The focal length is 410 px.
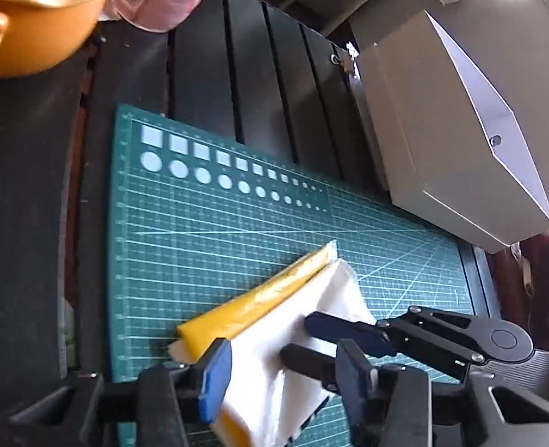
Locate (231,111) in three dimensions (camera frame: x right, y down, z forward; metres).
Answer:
(-0.033, -0.086, 0.303)

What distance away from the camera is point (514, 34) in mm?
1130

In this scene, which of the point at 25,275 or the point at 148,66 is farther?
the point at 148,66

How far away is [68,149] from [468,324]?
0.259 meters

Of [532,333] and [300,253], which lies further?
[532,333]

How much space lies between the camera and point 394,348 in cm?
22.8

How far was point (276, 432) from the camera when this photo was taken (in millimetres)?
205

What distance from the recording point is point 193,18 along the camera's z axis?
0.319 m

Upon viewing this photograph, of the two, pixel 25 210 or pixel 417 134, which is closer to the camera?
pixel 25 210

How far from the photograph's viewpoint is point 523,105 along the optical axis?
1.091 meters

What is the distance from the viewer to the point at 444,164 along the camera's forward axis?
13.83 inches

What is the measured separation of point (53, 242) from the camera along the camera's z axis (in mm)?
173

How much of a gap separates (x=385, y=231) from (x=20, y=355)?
32.8 cm

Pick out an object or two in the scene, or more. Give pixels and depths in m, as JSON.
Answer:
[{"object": "green cutting mat", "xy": [201, 228], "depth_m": 0.237}, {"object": "teapot", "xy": [16, 21], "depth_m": 0.135}, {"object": "folded bag", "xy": [277, 326], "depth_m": 0.227}]

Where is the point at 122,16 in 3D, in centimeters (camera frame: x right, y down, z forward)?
(-11.2, -15.4, 25.6)

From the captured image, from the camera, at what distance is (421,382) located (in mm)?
85

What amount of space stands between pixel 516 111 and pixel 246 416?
1.306m

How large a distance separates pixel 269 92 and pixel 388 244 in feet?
0.592
